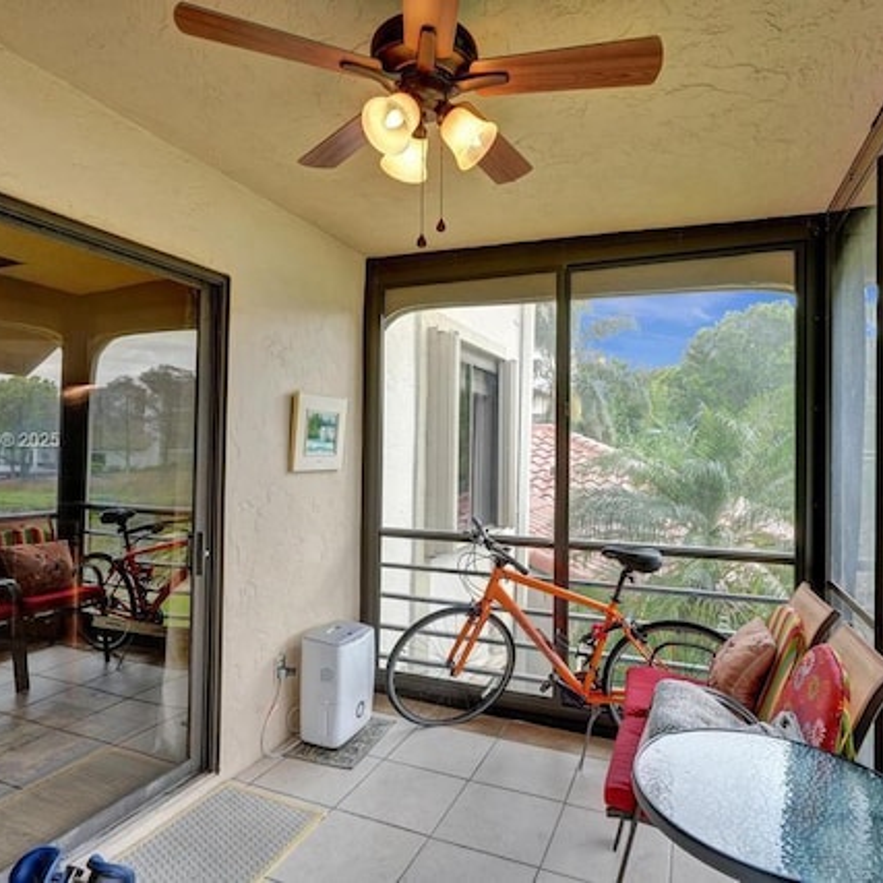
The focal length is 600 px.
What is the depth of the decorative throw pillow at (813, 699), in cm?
161.6
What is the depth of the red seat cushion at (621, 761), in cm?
178.2
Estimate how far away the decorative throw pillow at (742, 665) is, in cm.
220.1
